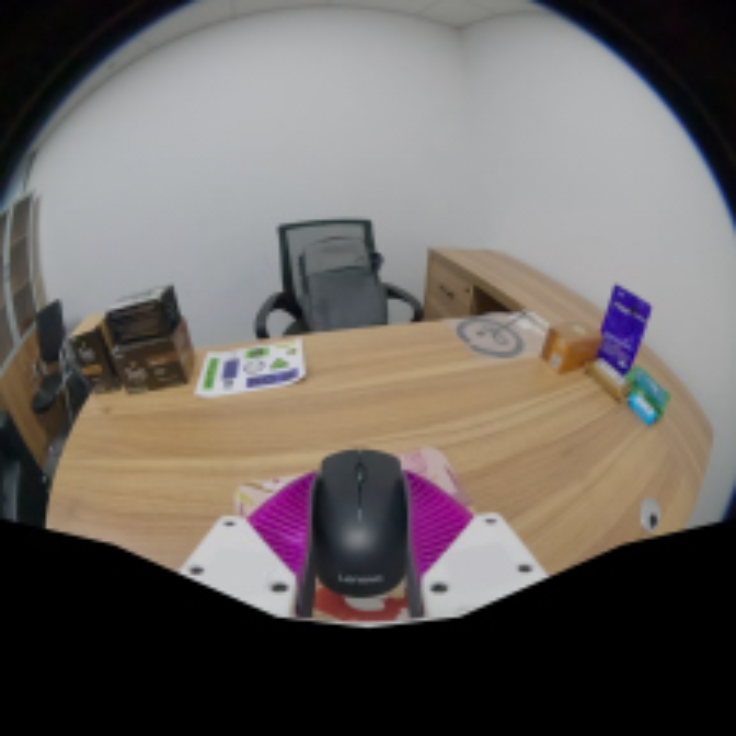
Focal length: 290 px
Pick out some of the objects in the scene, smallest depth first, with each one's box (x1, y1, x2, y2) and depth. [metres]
1. brown box: [112, 319, 194, 394]; 0.396 m
2. brown box: [542, 322, 601, 375]; 0.461 m
3. sticker sheet: [194, 338, 306, 398]; 0.490 m
4. black office chair: [253, 220, 424, 338]; 1.093 m
5. wooden drawer cabinet: [424, 253, 513, 322]; 1.209 m

